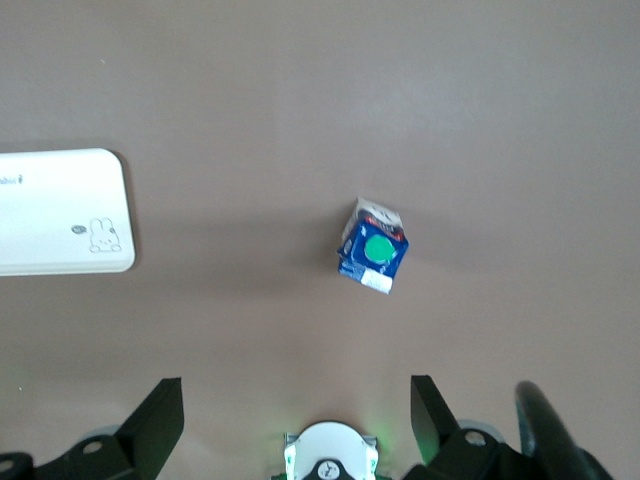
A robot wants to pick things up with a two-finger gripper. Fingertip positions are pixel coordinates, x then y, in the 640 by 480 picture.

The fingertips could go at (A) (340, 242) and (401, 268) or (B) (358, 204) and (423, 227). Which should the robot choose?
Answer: A

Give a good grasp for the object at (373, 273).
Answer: [[343, 235], [403, 264]]

